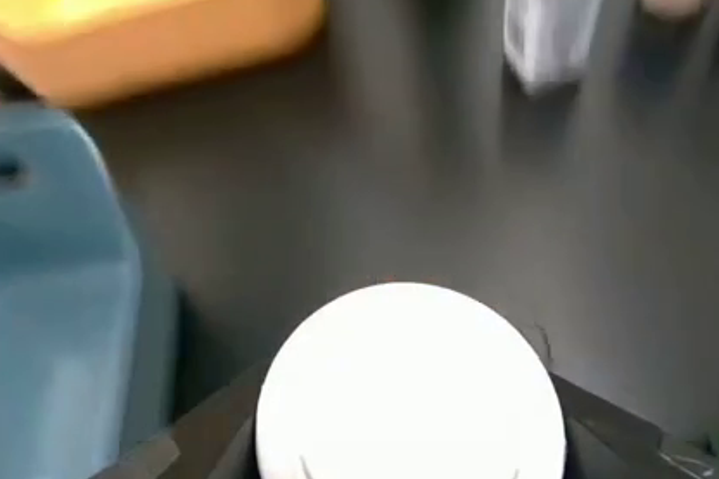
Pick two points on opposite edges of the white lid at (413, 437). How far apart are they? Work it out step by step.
Actual size ≈ 4.3 cm
Edges: (256, 437), (564, 437)
Size in the image = 564 - 256 = 308 px
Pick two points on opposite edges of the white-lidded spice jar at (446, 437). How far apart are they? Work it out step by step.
Actual size ≈ 4.3 cm
Edges: (256, 437), (564, 437)
Size in the image = 564 - 256 = 308 px
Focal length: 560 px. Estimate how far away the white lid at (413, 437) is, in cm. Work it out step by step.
Distance from the camera = focal length * actual size / size in the image = 560 * 4.3 / 308 = 7.8 cm
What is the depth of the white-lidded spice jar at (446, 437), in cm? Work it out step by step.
Distance from the camera = focal length * actual size / size in the image = 560 * 4.3 / 308 = 7.8 cm
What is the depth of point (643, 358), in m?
0.282
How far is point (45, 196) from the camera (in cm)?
30.9
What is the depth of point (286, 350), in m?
0.086
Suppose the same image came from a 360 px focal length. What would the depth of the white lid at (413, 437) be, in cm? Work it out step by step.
Distance from the camera = focal length * actual size / size in the image = 360 * 4.3 / 308 = 5.0 cm
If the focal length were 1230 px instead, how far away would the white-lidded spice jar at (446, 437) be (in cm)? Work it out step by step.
Distance from the camera = focal length * actual size / size in the image = 1230 * 4.3 / 308 = 17.2 cm
